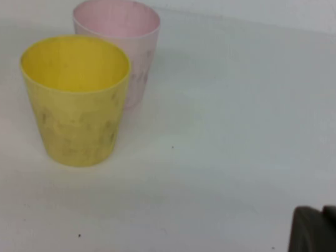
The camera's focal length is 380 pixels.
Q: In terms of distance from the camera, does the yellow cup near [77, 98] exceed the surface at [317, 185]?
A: No
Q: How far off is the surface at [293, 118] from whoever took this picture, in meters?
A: That's 0.40 meters.
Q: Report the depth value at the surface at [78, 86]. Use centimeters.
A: It's 32 centimeters away.
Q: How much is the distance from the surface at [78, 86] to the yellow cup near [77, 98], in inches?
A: 3 inches
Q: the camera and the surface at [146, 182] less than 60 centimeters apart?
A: Yes
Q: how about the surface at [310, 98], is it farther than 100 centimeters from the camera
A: No
